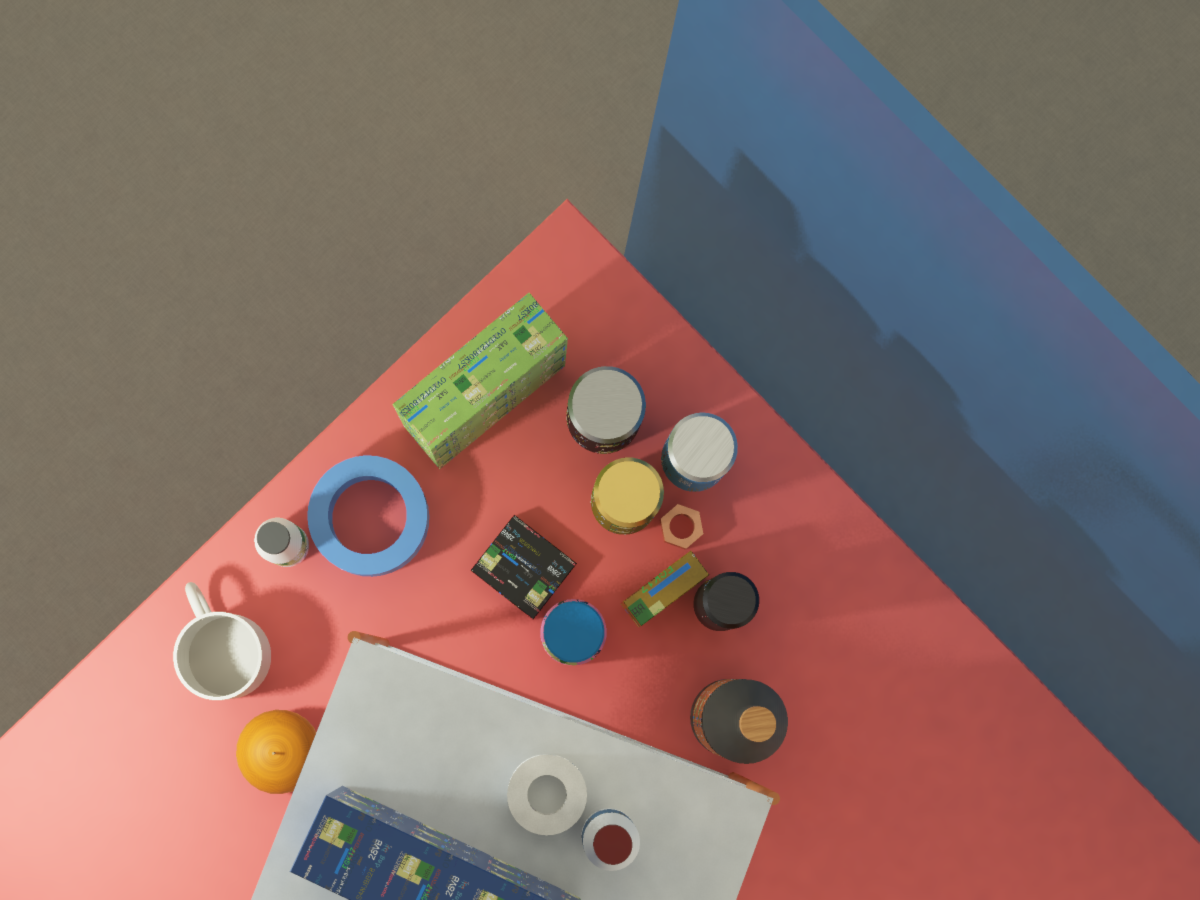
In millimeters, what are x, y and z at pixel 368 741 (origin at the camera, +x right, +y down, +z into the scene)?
(-188, 237, 1859)

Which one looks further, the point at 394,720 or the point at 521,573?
the point at 521,573

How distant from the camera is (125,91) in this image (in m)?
3.24

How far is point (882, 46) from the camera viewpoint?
3274mm

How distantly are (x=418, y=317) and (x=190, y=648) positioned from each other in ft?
3.49

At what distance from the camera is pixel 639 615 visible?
2.19 metres

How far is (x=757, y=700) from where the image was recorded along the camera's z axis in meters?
2.02

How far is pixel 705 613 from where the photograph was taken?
2.13 meters

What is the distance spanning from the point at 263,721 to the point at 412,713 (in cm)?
35.4

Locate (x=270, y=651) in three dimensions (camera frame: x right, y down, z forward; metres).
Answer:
(-0.323, 0.197, 2.235)

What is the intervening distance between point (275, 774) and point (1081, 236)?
1.60 m

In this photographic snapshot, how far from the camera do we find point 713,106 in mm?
2154

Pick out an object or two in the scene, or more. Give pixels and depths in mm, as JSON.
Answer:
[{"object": "box", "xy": [483, 380], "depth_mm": 2079}, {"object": "can", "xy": [726, 601], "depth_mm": 2123}]

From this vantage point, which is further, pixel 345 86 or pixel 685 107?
pixel 345 86

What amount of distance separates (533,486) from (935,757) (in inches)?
18.81

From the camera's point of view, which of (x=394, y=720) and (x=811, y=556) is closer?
(x=394, y=720)

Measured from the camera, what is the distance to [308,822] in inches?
72.87

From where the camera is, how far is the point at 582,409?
216.1 cm
